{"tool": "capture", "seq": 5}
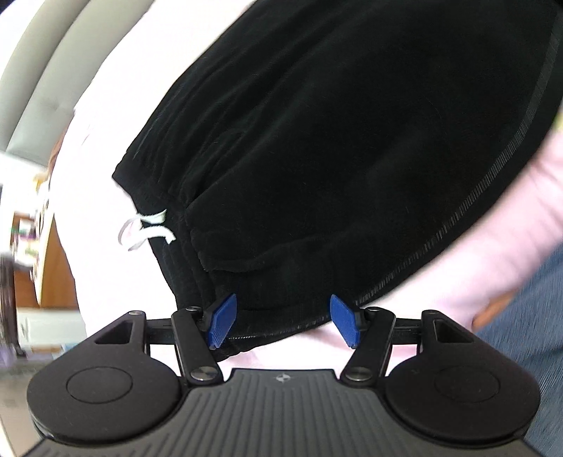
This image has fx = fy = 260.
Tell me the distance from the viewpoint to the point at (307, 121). 21.0 centimeters
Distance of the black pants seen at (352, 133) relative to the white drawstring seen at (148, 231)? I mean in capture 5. 27.7 centimeters
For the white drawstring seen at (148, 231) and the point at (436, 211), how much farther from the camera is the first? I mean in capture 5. 14.3 centimeters
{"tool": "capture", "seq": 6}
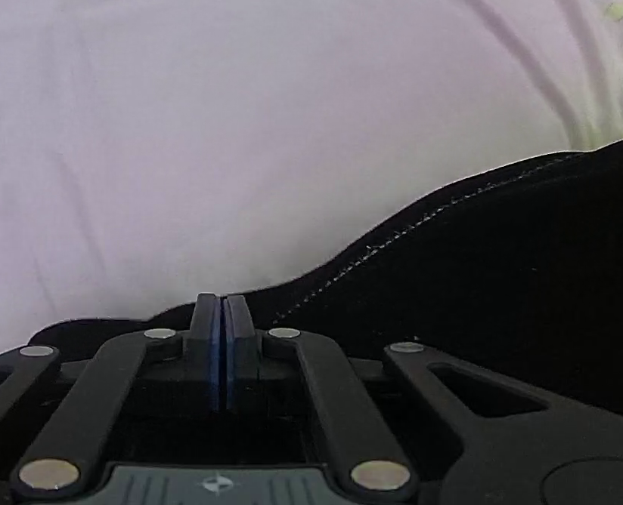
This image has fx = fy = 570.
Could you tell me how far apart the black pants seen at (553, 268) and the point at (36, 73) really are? 21.5 centimeters
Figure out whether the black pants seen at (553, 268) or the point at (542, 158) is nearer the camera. the black pants seen at (553, 268)
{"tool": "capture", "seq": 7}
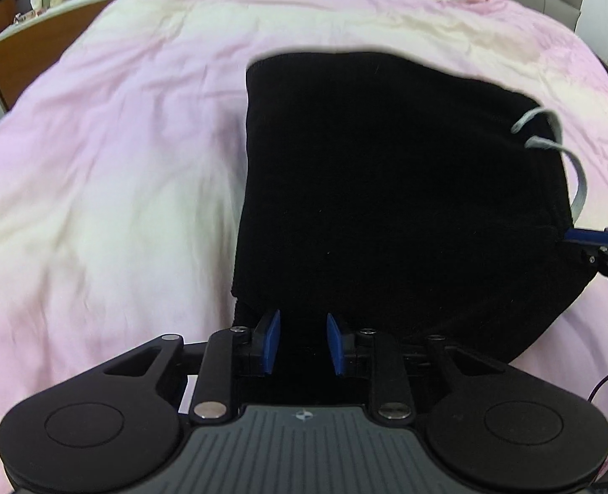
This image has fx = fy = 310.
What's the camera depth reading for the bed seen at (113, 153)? 21.3 centimeters
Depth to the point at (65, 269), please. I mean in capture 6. 18.1 centimeters
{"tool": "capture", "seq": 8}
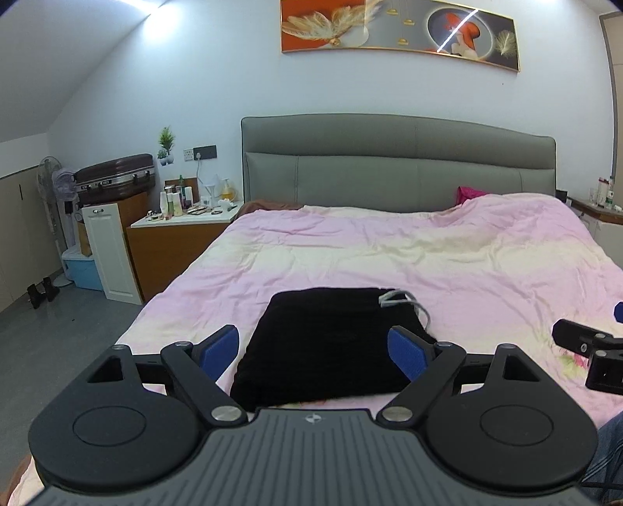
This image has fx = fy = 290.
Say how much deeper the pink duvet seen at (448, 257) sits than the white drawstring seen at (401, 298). 28.6 centimeters
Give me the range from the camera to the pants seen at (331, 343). 47.3 centimeters
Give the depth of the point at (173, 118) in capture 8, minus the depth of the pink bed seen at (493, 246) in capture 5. 145.2 centimeters
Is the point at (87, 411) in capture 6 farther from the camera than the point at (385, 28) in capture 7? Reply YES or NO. NO
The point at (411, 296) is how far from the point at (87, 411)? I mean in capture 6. 12.3 centimeters
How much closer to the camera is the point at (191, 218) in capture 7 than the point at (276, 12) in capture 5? 8.9 centimeters
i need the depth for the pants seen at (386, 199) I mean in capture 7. 18.0 centimeters
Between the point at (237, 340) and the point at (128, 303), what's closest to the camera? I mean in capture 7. the point at (237, 340)
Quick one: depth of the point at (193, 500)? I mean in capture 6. 6.0 centimeters
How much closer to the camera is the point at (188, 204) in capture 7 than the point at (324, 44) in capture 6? 3.7 centimeters
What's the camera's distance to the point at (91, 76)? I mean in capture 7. 25.2 centimeters
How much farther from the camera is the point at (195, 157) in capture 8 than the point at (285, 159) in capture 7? 151.3 centimeters
